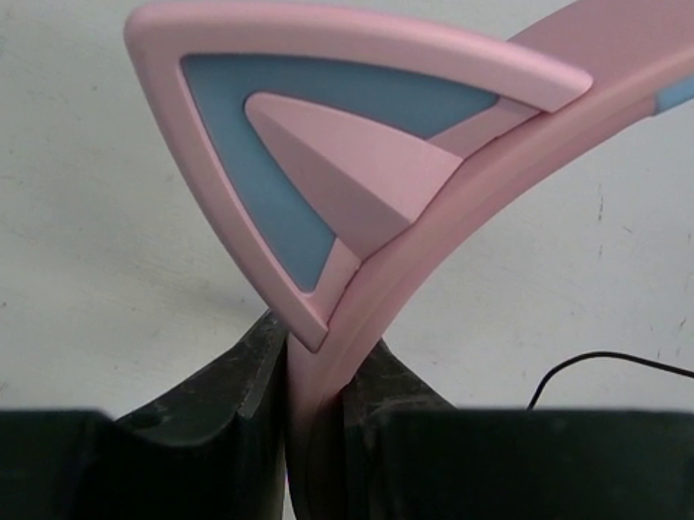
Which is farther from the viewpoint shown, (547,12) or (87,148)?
(547,12)

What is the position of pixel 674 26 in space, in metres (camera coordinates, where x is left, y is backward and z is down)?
(-0.040, -0.068, -0.028)

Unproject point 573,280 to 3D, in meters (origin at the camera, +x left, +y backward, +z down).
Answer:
(-0.183, -0.459, 0.017)

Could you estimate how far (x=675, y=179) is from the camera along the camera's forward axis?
52.1 centimetres

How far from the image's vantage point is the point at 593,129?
0.226ft

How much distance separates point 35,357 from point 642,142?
0.509 metres

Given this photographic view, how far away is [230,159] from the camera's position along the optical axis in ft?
0.248

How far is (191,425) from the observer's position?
0.238 ft

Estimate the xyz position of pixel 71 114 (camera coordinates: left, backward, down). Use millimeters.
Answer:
(165, -334, -87)

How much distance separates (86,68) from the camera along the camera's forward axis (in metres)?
0.341

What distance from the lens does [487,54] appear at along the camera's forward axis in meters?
0.067

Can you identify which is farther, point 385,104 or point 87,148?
point 87,148

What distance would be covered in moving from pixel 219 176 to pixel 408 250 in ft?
0.091

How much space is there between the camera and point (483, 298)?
0.425 meters

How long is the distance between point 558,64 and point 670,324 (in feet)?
1.647

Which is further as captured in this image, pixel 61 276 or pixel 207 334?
pixel 207 334

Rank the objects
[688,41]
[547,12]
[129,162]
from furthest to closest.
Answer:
1. [547,12]
2. [129,162]
3. [688,41]

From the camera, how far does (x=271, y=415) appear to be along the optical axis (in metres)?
0.098

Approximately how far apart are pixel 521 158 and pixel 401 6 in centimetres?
40.6

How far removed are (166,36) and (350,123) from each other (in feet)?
0.080

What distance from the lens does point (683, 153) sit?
52.9cm

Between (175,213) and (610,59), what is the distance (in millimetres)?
313

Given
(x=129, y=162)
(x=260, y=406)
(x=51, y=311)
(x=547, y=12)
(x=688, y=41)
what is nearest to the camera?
(x=688, y=41)
